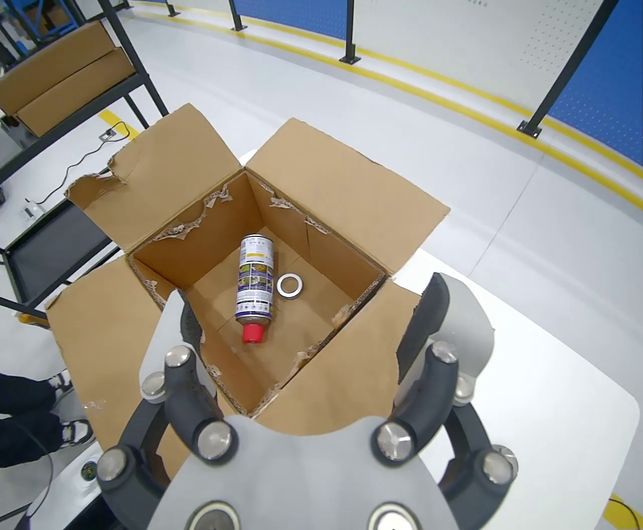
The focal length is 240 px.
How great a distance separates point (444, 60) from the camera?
161.5 centimetres

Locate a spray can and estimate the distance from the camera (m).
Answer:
(254,276), 0.420 m

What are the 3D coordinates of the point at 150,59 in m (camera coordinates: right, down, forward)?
(-1.686, -2.154, 2.294)

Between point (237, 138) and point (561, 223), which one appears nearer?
point (561, 223)

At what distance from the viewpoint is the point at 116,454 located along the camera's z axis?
65 mm

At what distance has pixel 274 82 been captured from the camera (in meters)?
1.891

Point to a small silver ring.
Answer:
(289, 284)

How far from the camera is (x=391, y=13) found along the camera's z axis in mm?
1609

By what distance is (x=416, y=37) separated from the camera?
1.625 metres

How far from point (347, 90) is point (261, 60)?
0.939 meters

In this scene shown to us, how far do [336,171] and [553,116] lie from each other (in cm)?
197.5

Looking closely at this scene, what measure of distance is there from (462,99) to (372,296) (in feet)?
6.628

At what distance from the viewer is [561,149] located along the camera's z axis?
1343 millimetres

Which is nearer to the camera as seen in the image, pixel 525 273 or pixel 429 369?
pixel 429 369

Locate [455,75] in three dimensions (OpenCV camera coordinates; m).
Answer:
(1.035, -1.395, 1.627)

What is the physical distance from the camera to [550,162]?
1.330m

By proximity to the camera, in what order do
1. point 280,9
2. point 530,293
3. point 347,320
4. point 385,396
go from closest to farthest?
point 385,396
point 347,320
point 530,293
point 280,9

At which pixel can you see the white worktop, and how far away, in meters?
[527,381], 0.372 meters

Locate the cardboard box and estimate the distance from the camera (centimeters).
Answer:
(327,246), 38.4 centimeters

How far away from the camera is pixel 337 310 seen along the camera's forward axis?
44.3cm

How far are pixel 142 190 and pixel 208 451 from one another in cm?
40.5
